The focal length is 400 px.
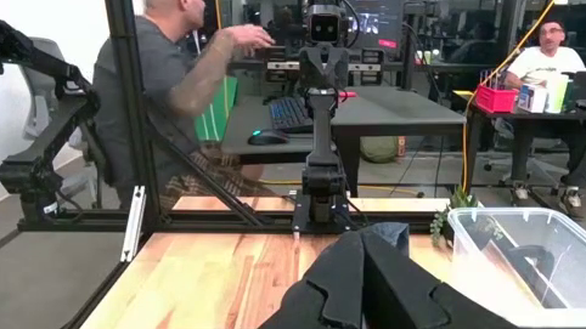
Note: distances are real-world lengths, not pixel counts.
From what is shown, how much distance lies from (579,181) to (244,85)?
286.6cm

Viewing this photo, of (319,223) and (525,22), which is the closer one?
(319,223)

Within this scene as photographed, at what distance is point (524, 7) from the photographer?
3.303m

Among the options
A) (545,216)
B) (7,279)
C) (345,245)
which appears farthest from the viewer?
(7,279)

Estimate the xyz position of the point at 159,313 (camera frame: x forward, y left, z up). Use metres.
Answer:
(0.618, 0.205, -0.232)

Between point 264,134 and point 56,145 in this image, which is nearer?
point 56,145

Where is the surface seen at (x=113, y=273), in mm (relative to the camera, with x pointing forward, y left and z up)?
(715, 314, -194)

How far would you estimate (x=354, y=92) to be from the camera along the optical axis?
1.629 m

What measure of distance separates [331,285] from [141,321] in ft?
2.029

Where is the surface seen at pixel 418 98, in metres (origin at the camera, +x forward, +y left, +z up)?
(1.511, -0.493, 0.256)

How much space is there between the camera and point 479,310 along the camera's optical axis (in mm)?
60

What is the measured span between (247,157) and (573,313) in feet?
3.054

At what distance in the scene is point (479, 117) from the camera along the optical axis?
2469 mm

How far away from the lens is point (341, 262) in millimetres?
83

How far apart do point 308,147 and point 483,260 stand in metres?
0.748

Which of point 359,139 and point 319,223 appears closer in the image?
point 319,223

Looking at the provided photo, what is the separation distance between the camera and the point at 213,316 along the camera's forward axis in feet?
1.994

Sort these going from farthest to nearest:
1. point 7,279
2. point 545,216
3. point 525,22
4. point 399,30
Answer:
1. point 525,22
2. point 7,279
3. point 399,30
4. point 545,216

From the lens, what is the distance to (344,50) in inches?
22.65

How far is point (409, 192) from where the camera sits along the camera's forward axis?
294.9cm

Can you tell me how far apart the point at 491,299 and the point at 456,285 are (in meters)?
0.167

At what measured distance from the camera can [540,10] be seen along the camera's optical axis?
3.308 metres

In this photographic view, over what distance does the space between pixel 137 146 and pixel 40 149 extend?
8.20 inches
